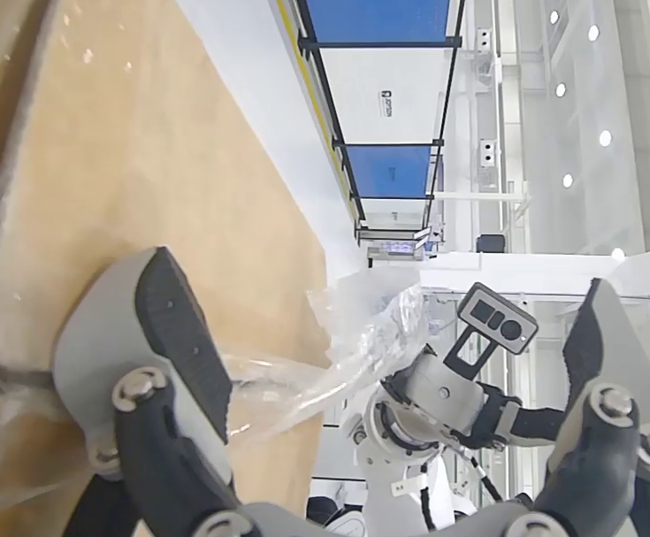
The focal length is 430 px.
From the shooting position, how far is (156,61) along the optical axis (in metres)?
0.126

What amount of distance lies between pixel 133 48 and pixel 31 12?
25mm

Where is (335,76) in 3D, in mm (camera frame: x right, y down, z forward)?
(85, -1583, 3460)

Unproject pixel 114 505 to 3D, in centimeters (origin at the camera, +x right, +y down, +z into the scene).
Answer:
(-4.1, 4.6, 8.5)

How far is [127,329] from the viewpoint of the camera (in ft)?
0.313

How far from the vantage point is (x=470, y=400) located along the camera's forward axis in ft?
0.937

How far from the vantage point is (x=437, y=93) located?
139.08 inches

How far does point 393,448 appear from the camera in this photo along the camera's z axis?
1.141 feet

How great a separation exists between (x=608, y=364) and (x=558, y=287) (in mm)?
6316

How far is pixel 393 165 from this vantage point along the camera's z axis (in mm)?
4945

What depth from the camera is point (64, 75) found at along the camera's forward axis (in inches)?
3.70

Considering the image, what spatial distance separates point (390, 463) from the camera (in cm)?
35.3

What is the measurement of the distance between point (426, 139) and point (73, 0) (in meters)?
4.508

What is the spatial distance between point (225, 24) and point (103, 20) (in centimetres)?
219.2

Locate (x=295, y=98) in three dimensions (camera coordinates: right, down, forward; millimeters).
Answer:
(-216, -1267, 3172)

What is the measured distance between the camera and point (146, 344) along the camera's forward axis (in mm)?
96

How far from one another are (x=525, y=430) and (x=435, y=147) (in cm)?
451.8
